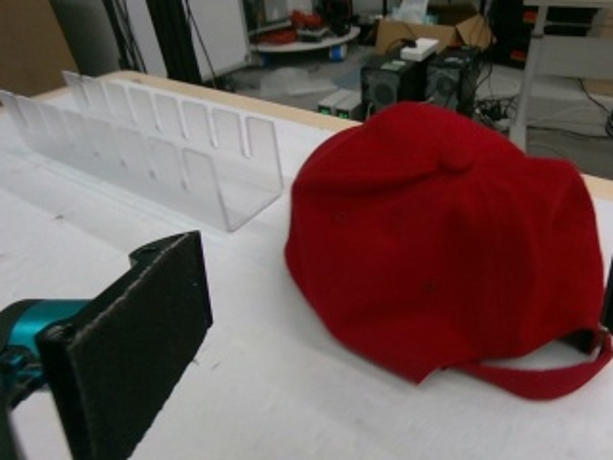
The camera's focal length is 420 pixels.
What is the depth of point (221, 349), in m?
0.237
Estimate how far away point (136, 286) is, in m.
0.066
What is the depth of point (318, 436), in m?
0.196
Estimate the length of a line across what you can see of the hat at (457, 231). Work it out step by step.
True size ≈ 13.2 cm
Edge pixels: (437, 368), (474, 124)
Apparent size = √((474 − 437)² + (368 − 124)²) = 247 px
